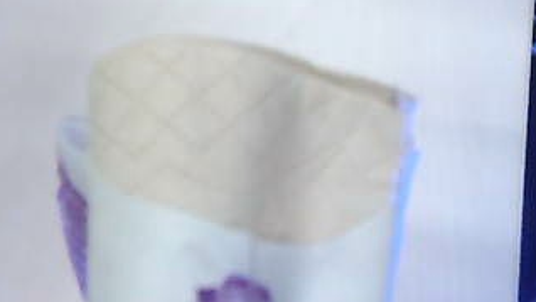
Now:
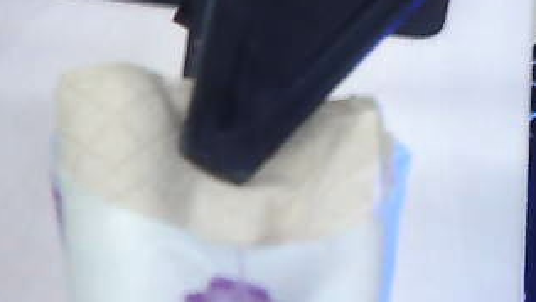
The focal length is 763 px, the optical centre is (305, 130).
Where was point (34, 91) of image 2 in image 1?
[26, 0]
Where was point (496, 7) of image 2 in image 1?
out of view
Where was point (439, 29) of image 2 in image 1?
out of view
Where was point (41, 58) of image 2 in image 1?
out of view
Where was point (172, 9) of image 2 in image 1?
out of view
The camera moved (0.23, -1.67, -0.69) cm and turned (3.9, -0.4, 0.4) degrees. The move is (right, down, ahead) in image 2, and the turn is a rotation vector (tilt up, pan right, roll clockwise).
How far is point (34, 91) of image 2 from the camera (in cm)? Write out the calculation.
Match in image 1: (26, 0)
Lens distortion: small
Without the rotation = (26, 0) rotated by (-3.9, 0.4, -0.4) degrees = (34, 55)
Shift in y = 55 - 91 = -36 px
Pixels from centre = 55 - 130 = -75 px
Depth = (focal length * move down - pixels from centre * move ahead) / shift = (763 * (-1.67) - (-75) * (-0.69)) / (-36) = (-1274.21 - 51.75) / (-36) = -1325.96 / (-36) = 36.8 cm
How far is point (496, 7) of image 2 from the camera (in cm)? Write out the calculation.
Match in image 1: out of view, so can't triangulate
Depth ~ 41.6 cm
